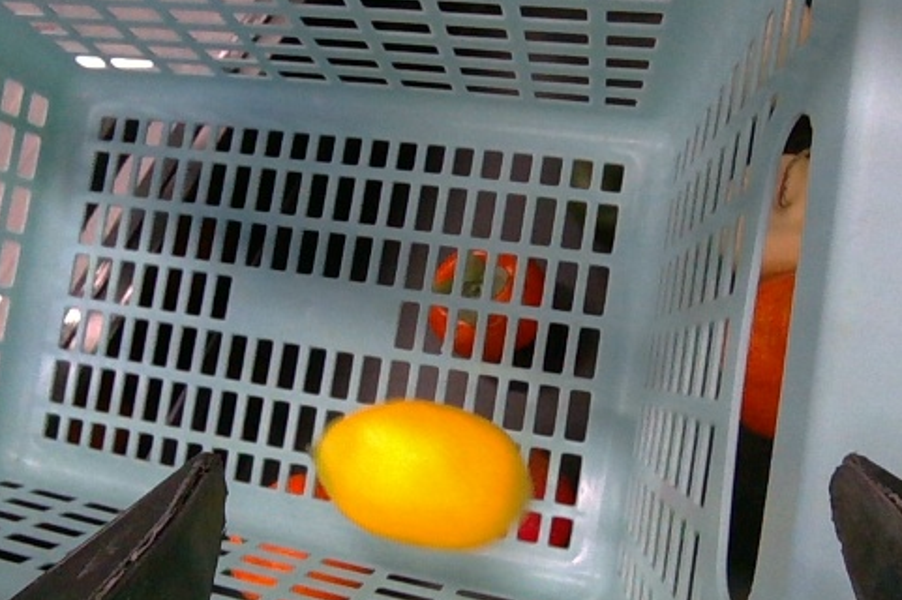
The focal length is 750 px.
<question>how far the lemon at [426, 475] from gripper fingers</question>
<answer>18.9 cm</answer>
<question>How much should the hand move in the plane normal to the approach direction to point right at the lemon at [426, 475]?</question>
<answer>2.2 cm left, 12.5 cm down</answer>
